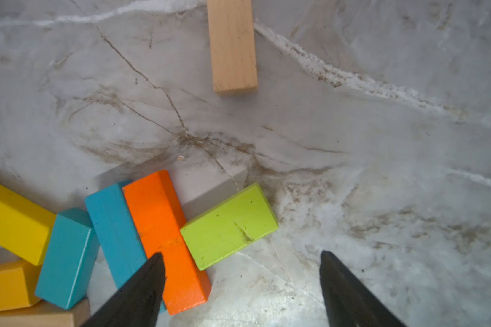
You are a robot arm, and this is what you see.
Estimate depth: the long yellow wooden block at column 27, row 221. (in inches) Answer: From the lens, the long yellow wooden block at column 27, row 221 is about 5.7 in away.
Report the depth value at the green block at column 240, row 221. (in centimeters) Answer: The distance from the camera to the green block at column 240, row 221 is 13.0 cm.
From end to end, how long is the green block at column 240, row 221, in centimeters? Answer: The length of the green block at column 240, row 221 is about 6.1 cm.
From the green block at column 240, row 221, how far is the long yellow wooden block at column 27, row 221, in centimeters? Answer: A straight line from the green block at column 240, row 221 to the long yellow wooden block at column 27, row 221 would be 15.7 cm long.
